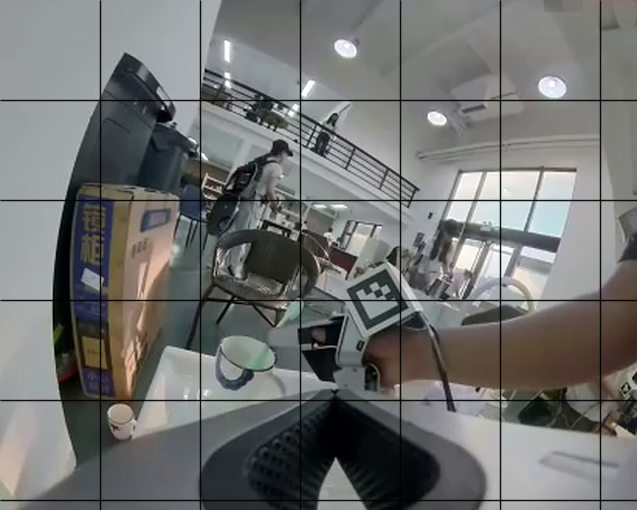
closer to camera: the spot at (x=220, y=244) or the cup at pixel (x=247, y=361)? The cup at pixel (x=247, y=361)
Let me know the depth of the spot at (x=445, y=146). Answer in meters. 5.90 metres
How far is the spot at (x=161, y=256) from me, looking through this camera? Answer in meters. 0.94 metres
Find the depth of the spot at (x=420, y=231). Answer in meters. 6.53 metres
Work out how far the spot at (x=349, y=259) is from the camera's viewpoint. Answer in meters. 4.52 metres
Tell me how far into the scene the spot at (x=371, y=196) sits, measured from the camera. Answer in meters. 6.43 metres
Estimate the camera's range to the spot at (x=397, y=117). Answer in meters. 5.78 metres
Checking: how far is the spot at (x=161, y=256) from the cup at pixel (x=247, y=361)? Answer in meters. 0.91 metres
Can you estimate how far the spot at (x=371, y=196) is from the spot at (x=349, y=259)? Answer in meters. 2.74 metres
